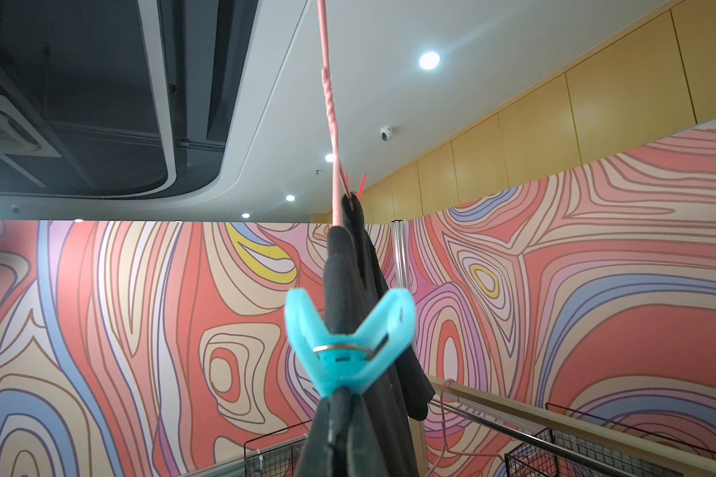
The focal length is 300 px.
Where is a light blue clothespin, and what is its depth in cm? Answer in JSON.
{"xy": [333, 363], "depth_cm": 7.8}
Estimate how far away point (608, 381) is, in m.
0.549
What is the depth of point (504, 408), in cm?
38.7
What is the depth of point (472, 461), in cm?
80.7
